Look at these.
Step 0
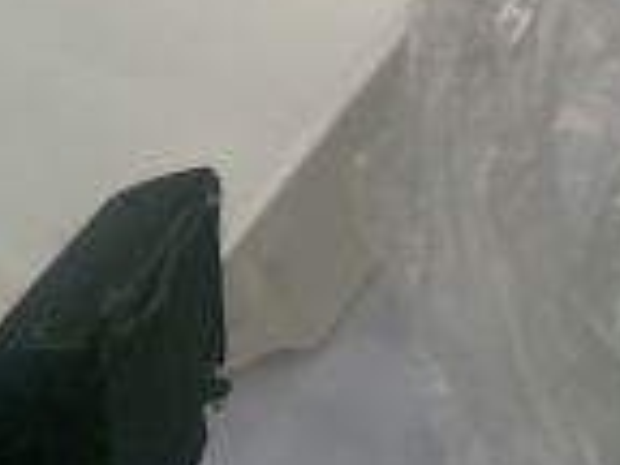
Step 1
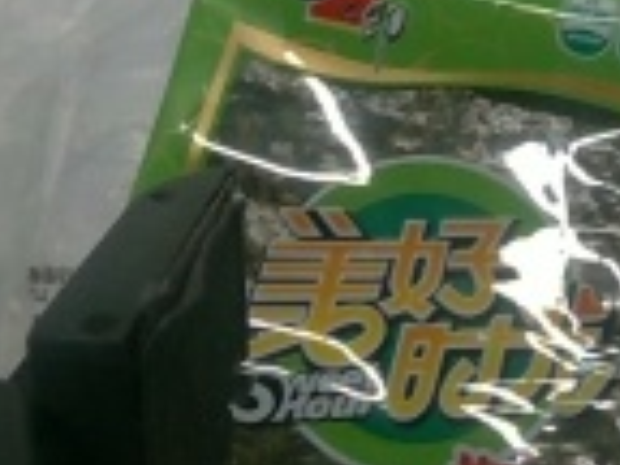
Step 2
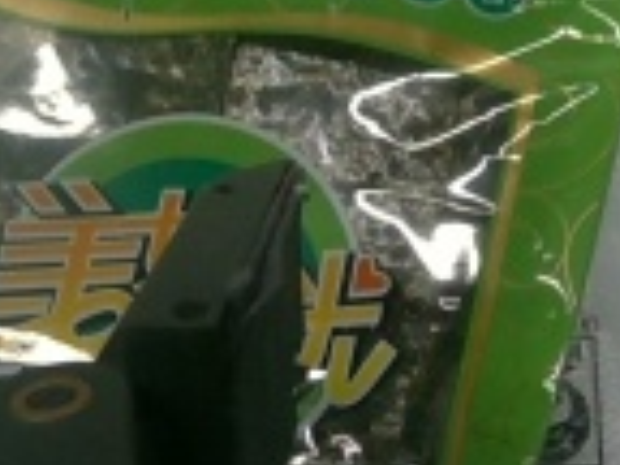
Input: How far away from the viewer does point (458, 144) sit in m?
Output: 0.125 meters
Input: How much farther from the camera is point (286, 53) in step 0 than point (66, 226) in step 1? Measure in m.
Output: 0.152 meters
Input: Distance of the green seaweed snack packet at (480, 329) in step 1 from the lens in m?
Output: 0.142 meters
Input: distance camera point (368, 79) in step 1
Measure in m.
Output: 0.152 meters
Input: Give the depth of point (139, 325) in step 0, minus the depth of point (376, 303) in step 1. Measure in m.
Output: -0.069 meters
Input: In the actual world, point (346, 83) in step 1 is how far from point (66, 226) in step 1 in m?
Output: 0.059 meters
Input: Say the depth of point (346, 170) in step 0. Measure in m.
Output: 0.214 meters
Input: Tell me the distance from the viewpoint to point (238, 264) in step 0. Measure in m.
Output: 0.187 meters
